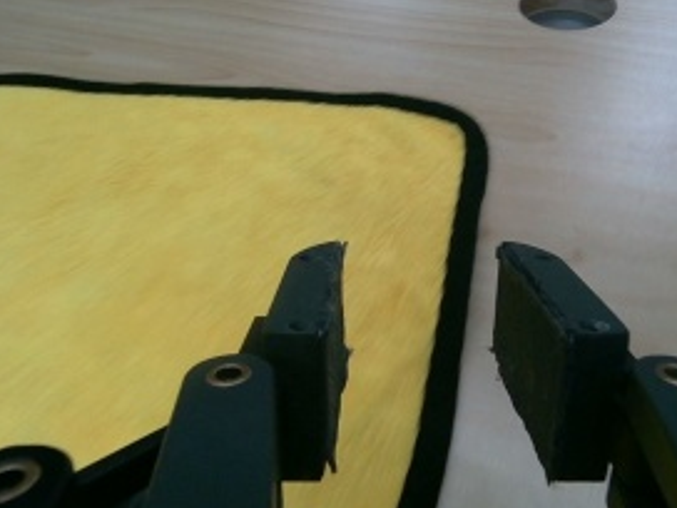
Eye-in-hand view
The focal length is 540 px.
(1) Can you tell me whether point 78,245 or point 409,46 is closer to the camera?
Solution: Point 78,245.
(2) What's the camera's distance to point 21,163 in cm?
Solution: Roughly 27.0 centimetres.
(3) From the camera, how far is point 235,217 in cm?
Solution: Roughly 22.4 centimetres.
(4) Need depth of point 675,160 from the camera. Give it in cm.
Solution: Roughly 20.4 centimetres.
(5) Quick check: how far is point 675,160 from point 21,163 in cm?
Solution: Roughly 29.3 centimetres.
